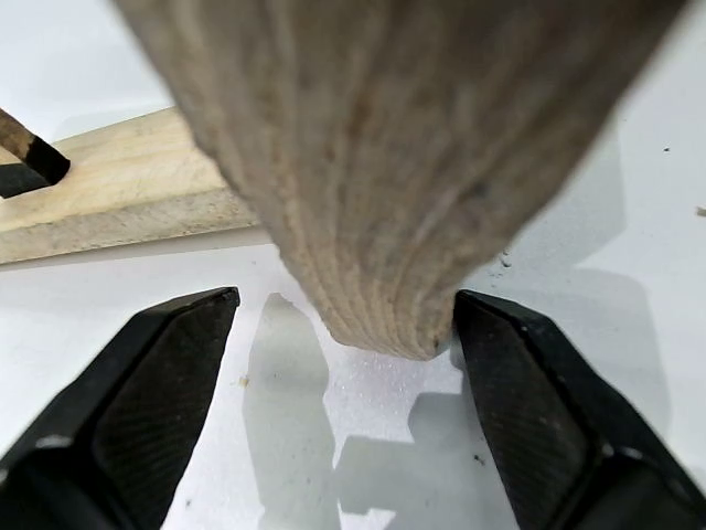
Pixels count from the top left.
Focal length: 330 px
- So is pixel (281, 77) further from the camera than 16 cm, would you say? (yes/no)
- No.
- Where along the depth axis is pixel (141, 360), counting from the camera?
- The photo places pixel (141, 360) at a depth of 6.2 cm.
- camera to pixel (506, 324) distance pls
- Pixel (506, 324) sits 7.4 cm from the camera.
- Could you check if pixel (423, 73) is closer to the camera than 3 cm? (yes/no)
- No.
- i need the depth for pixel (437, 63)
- The photo places pixel (437, 63) at a depth of 6.9 cm.
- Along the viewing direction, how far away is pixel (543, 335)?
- Pixel (543, 335) lies at roughly 7.0 cm from the camera.
